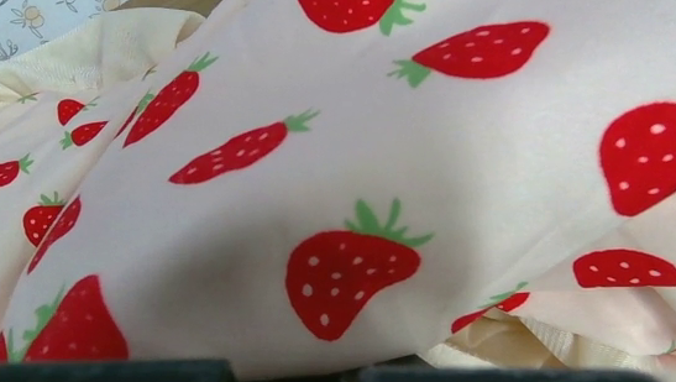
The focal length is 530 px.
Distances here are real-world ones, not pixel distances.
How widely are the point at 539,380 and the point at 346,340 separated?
55 millimetres

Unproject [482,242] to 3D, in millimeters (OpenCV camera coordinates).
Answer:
(25, 9, 92)

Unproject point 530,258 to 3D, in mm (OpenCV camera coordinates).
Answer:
(34, 12, 95)

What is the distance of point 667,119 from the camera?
9.6cm

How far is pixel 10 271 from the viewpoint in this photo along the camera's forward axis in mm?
169

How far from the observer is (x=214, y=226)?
93 millimetres

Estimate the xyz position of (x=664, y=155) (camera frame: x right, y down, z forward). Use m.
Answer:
(0.058, -0.006, 0.097)

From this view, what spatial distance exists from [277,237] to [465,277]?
0.109ft

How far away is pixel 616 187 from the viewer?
9.6 cm

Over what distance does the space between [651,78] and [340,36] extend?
62 mm

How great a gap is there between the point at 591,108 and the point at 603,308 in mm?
101

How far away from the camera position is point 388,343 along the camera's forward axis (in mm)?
86

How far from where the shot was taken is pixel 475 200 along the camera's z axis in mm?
92

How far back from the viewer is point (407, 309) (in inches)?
3.56

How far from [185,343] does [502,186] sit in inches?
2.34

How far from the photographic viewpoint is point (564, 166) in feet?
0.308

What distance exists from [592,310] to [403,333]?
0.359ft

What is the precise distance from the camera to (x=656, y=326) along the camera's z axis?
0.568 ft
